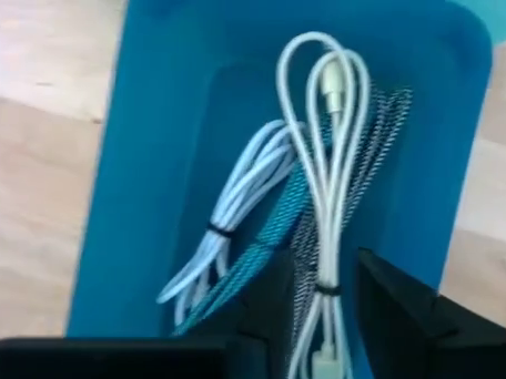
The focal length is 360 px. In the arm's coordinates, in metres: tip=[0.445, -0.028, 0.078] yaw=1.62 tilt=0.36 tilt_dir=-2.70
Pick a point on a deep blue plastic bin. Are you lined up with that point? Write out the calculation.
Deep blue plastic bin: pixel (194, 100)
Going straight down, the gripper lands at: (327, 233)
Gap right in the picture ≈ -0.067 m
Gap up in the picture ≈ 0.067 m
Picture right, in the arm's axes = (cos(yaw), sin(yaw)) = (cos(1.62), sin(1.62)) = (-0.049, 0.999)
Picture up, in the arm's axes = (-sin(yaw), cos(yaw)) = (-0.999, -0.049)
Move = gap right * picture right + gap up * picture up = -0.067 * (-0.049, 0.999) + 0.067 * (-0.999, -0.049) = (-0.064, -0.070) m
New position = tip + move = (0.445, -0.028) + (-0.064, -0.070) = (0.381, -0.098) m
Distance to move = sqrt((-0.064)^2 + (-0.070)^2) = 0.095 m
Lined up (within 0.02 m)? 0.095 >= 0.02, so no
